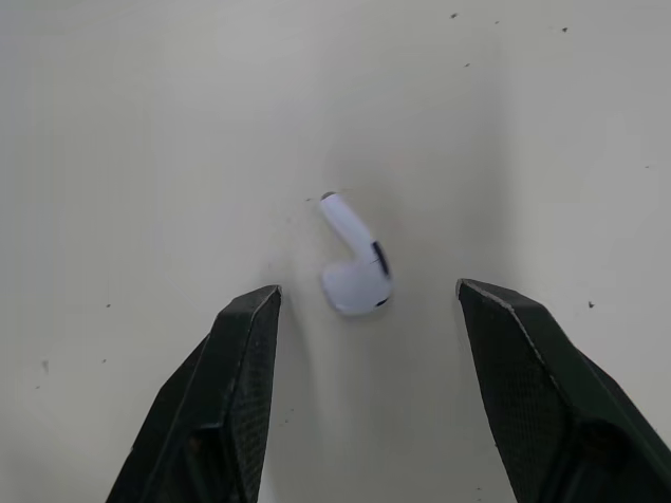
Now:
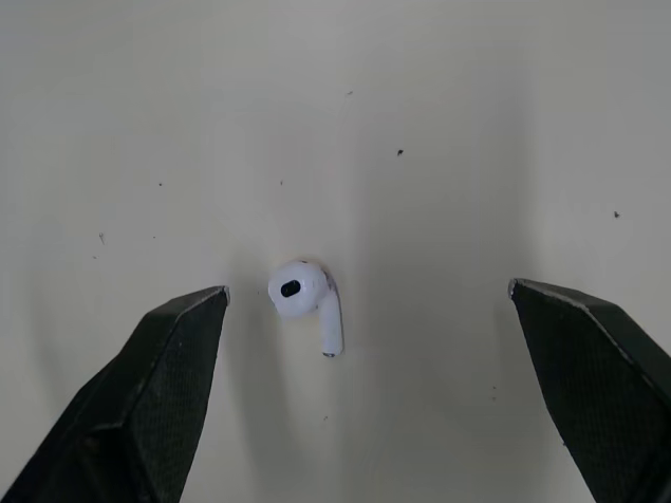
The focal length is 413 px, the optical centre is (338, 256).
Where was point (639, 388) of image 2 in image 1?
on the gripper
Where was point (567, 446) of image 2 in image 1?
on the gripper
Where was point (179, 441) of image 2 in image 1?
on the gripper
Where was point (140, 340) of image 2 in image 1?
on the gripper
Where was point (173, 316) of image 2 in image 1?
on the gripper
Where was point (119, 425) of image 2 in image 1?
on the gripper
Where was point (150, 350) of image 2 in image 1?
on the gripper
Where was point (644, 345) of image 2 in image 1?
on the gripper
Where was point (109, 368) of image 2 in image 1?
on the gripper
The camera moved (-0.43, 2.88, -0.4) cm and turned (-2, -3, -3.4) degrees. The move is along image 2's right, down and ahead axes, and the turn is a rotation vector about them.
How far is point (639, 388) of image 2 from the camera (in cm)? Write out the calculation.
In image 1: it moves with the camera, so can't triangulate
Estimated depth ≈ 6.0 cm
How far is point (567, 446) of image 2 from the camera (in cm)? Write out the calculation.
In image 1: it moves with the camera, so can't triangulate
Estimated depth ≈ 8.0 cm
